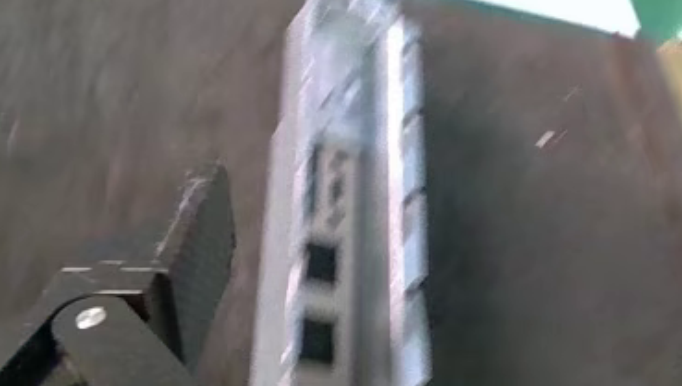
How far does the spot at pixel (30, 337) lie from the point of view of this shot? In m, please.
0.112
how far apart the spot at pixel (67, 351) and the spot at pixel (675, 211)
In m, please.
0.244
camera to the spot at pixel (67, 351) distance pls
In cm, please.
10.7
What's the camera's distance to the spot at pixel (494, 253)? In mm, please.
249
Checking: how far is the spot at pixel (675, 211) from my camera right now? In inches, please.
11.5
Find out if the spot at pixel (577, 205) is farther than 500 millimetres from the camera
nope
